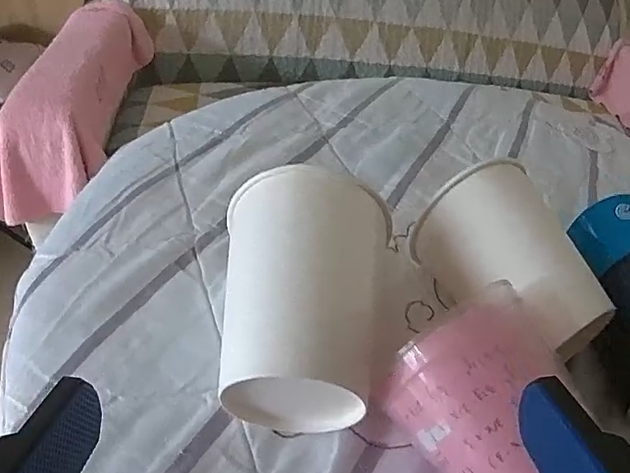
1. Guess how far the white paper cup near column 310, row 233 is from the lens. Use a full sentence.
The distance from the camera to the white paper cup near column 310, row 233 is 7 in.
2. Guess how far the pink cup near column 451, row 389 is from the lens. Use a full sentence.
The distance from the camera to the pink cup near column 451, row 389 is 6 in.
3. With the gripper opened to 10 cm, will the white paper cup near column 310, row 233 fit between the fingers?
yes
